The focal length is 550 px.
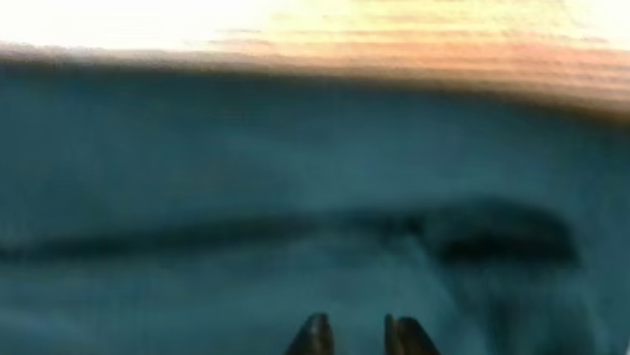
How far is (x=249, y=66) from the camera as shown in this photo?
127 millimetres

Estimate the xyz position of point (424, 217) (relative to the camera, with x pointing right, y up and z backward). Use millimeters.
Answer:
(27, -10, -132)

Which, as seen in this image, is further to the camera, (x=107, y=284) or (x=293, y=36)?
(x=107, y=284)

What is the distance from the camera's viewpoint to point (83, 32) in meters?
0.132

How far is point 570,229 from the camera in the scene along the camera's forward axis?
124 millimetres

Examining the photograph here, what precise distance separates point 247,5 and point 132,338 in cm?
10.5

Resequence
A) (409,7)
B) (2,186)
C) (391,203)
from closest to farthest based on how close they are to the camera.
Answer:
(409,7) → (391,203) → (2,186)

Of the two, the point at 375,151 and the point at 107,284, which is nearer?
the point at 375,151

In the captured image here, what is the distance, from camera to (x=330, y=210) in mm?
137

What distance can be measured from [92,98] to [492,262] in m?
0.105

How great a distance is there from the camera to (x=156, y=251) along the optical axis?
0.506 ft

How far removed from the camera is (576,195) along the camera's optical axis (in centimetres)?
11.8

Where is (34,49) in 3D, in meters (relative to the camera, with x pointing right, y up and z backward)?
(-0.067, 0.031, -0.138)

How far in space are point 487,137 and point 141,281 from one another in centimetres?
10.2

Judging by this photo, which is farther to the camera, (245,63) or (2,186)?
(2,186)

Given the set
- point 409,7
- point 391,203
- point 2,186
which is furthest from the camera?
point 2,186

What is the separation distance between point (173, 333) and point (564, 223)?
11.2cm

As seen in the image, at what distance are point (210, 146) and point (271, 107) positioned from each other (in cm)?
1.9

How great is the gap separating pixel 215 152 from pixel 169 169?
0.014m

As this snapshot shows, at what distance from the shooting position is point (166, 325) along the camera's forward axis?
164 mm

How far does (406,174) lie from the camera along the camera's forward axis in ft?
0.415

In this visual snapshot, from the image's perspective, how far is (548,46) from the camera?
0.109 m

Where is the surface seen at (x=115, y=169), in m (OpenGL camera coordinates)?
(-0.050, 0.002, -0.145)
